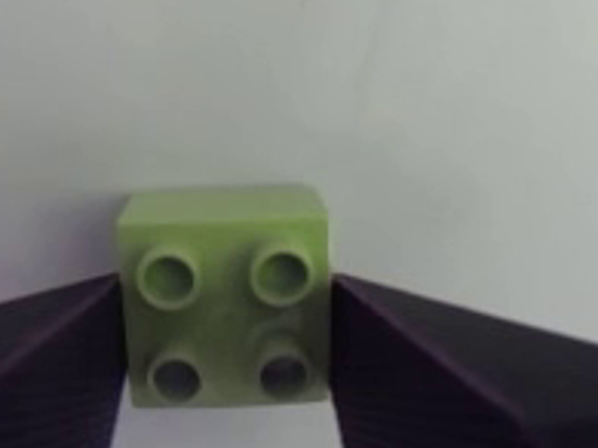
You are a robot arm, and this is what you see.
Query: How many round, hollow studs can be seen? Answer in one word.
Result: Four
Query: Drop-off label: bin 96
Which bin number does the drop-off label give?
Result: The label gives bin 96.
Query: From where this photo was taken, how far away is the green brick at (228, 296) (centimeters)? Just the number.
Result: 10.2
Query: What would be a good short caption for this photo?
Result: A green toy brick sits between two dark gripper fingers above a pale surface.
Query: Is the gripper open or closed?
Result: Closed around an object
